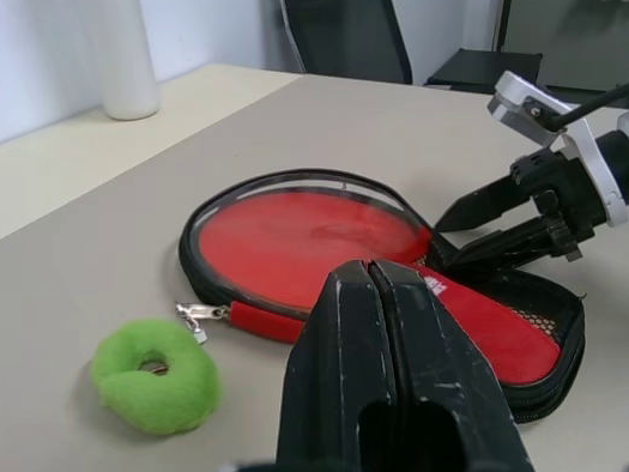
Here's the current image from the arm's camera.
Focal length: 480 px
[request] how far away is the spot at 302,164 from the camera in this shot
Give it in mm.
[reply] It's about 486 millimetres away.
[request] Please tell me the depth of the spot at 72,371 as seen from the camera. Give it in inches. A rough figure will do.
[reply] Close to 10 inches.
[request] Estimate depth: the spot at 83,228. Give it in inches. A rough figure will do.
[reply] The camera is 15 inches from the spot at 83,228.
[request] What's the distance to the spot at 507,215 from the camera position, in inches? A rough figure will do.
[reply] The spot at 507,215 sits about 15 inches away.
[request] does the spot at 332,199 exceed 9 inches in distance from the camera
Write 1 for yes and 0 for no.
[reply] 1
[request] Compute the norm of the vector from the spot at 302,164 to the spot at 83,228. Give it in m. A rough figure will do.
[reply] ~0.21 metres
